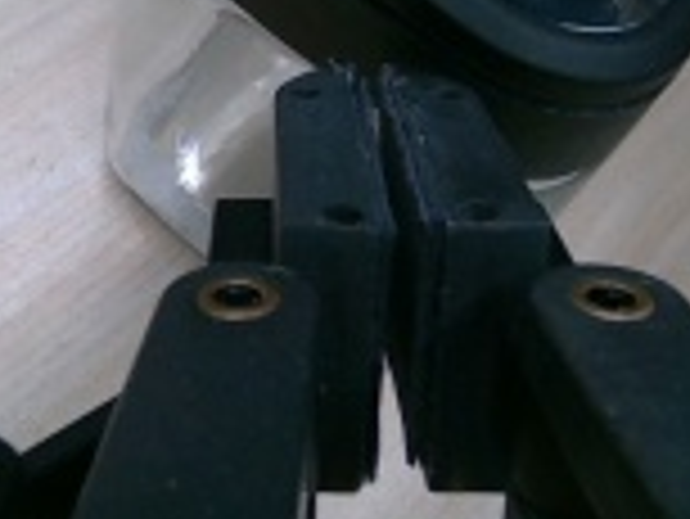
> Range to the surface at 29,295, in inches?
6.4 in
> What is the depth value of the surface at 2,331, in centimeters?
15.9 cm
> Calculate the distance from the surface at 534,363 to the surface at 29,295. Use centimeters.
11.0 cm
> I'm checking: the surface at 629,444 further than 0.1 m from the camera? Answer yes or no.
No
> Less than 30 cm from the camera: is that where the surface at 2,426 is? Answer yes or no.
Yes
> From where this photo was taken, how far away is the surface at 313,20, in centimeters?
10.4 cm
